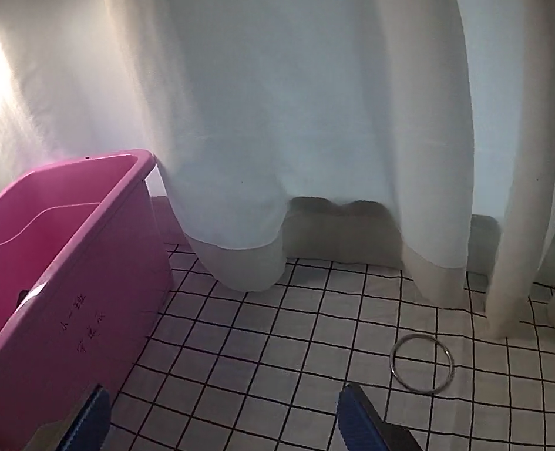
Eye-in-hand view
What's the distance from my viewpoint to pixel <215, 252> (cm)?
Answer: Approx. 43.4 cm.
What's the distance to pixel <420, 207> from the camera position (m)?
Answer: Approx. 0.341 m.
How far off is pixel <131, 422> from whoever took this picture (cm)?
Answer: Approx. 31.7 cm.
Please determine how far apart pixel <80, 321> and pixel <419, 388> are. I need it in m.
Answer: Approx. 0.337 m.
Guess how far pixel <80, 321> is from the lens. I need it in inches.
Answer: Approx. 10.9 in.
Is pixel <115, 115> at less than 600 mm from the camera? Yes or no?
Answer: Yes.
